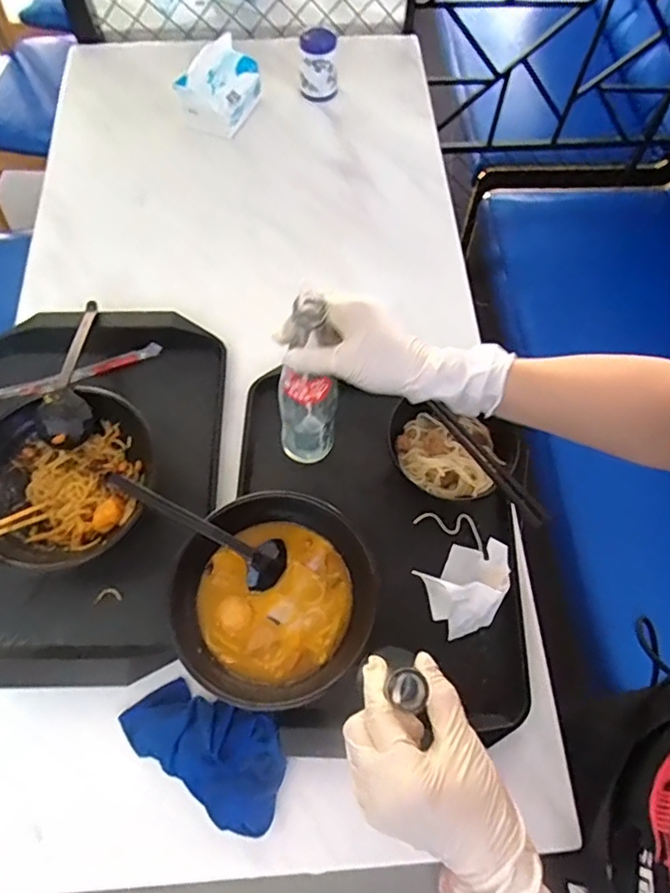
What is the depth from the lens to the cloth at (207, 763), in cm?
51.1
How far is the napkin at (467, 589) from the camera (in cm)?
57.9
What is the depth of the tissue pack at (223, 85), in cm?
85.9
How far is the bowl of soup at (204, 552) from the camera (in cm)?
55.3
